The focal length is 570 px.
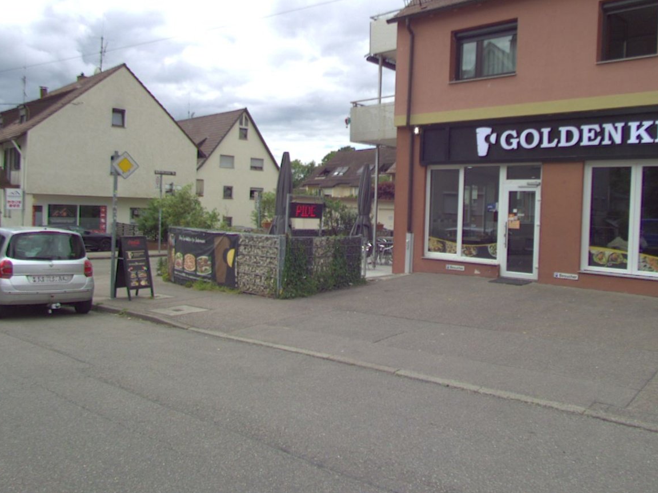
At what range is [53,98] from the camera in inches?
1573

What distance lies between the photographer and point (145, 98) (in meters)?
34.4

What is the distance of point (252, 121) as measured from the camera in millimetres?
52068

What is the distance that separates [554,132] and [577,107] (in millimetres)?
680

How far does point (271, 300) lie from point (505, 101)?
6922mm

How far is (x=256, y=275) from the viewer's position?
12.0 m

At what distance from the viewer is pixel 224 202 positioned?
2009 inches

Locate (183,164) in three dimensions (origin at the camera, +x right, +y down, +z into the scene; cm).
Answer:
(-935, -515, 3633)

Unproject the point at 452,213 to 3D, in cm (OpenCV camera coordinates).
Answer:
(352, -93, 1625)

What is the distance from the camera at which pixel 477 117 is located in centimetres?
1344

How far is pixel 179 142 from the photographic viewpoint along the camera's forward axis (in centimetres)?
3607

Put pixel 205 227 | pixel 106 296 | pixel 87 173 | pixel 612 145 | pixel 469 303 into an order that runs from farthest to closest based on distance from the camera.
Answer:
1. pixel 87 173
2. pixel 205 227
3. pixel 106 296
4. pixel 612 145
5. pixel 469 303

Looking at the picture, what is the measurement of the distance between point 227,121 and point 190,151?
56.0 feet

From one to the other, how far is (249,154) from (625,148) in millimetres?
43561

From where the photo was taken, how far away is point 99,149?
32769mm

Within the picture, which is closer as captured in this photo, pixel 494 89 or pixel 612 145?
pixel 612 145

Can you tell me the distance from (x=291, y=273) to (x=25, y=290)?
4.73 meters

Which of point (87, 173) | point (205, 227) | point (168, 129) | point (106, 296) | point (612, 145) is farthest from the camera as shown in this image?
point (168, 129)

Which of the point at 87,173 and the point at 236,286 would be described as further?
the point at 87,173

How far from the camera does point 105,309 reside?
11008mm

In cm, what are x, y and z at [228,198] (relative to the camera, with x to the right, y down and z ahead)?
(-939, -433, 5295)

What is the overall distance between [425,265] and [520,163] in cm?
355
